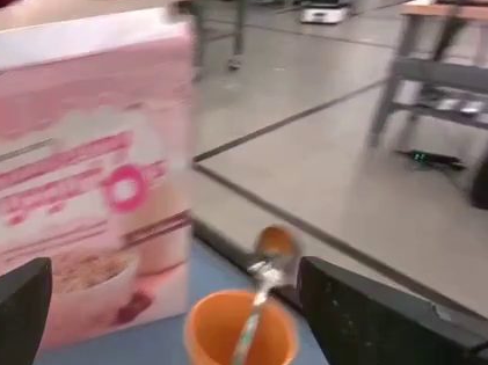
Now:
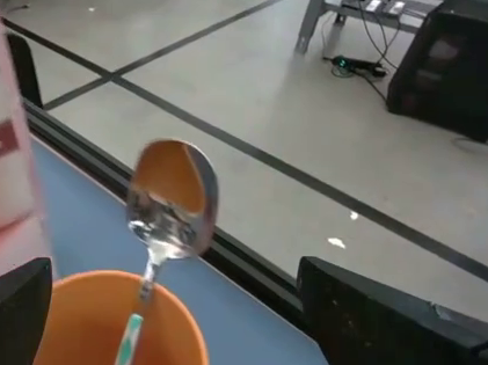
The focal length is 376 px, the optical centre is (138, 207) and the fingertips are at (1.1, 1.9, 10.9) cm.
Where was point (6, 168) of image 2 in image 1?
[178, 235]
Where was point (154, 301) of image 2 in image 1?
[263, 311]
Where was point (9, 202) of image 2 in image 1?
[175, 253]
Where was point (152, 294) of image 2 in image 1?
[262, 306]
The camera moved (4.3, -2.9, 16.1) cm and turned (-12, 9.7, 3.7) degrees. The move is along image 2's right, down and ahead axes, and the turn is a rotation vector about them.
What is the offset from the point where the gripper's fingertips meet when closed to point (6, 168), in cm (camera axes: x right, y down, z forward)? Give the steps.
Match in image 1: (178, 235)
Lens distortion: small
Without the rotation = (178, 235) rotated by (12, -9.7, -3.7) degrees = (113, 155)
Parallax in x = 113 - 6 = 107 px
Pixels from centre = 113 - 138 = -25 px
Depth = (focal length * move right - pixels from centre * move ahead) / parallax = (376 * 4.3 - (-25) * 16.1) / 107 = (1616.8 - (-402.5)) / 107 = 2019.3 / 107 = 18.9 cm
Right of the camera = (x - centre x) * depth / focal length = (6 - 138) * 18.9 / 376 = -6.6 cm
Down from the camera = (y - centre y) * depth / focal length = (168 - 207) * 18.9 / 376 = -2.0 cm
Offset = (right, down, depth) - fingertips = (-6.6, -2.0, 18.9) - (1.1, 1.9, 10.9) = (-7.7, -3.9, 8.0) cm
Between the fingers? no
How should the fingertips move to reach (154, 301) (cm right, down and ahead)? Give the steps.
Match in image 1: (263, 311)
Lens distortion: small
Without the rotation = (263, 311) rotated by (12, -9.7, -3.7) degrees = (196, 222)
Parallax in y = 222 - 301 = -79 px
Pixels from centre = 222 - 207 = 15 px
Depth = (focal length * move down - pixels from centre * move ahead) / parallax = (376 * (-2.9) - 15 * 16.1) / (-79) = (-1090.4 - 241.5) / (-79) = -1331.9 / (-79) = 16.9 cm
Right of the camera = (x - centre x) * depth / focal length = (154 - 138) * 16.9 / 376 = 0.7 cm
Down from the camera = (y - centre y) * depth / focal length = (301 - 207) * 16.9 / 376 = 4.2 cm
Offset = (right, down, depth) - fingertips = (0.7, 4.2, 16.9) - (1.1, 1.9, 10.9) = (-0.4, 2.3, 6.0) cm
Between the fingers? no
